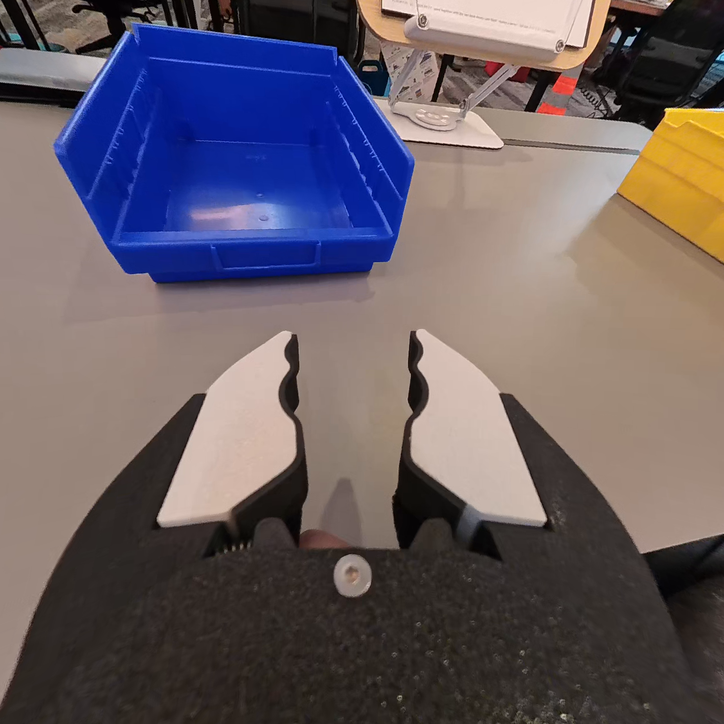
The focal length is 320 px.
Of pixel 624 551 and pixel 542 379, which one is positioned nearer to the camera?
pixel 624 551

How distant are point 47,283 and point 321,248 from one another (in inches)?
8.38

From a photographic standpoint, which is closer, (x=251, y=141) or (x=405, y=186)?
(x=405, y=186)

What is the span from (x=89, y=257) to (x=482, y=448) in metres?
0.336

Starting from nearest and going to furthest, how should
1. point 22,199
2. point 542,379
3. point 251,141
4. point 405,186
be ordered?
point 405,186, point 542,379, point 22,199, point 251,141

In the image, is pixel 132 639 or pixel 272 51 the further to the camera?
pixel 272 51

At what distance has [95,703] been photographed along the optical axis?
38 millimetres

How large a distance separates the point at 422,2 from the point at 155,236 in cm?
42.6

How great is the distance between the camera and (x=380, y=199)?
0.884 feet

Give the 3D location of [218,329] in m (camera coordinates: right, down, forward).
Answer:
(-0.110, -0.025, 0.238)

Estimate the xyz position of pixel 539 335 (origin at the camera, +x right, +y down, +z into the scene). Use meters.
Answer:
(0.158, -0.024, 0.282)

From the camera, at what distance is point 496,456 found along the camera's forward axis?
74mm

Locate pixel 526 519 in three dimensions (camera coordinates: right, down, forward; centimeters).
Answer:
(3.2, 3.0, 6.2)

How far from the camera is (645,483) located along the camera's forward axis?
21.6cm

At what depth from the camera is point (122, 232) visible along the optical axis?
0.211 metres

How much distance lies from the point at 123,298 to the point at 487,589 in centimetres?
29.3

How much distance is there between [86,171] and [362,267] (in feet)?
0.646

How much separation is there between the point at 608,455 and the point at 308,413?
21.1cm

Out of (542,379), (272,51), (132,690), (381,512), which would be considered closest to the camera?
(132,690)

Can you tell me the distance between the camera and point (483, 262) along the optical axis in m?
0.335

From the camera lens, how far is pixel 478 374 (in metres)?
0.100

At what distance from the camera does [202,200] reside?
1.066 feet

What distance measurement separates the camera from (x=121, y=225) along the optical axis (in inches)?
8.46
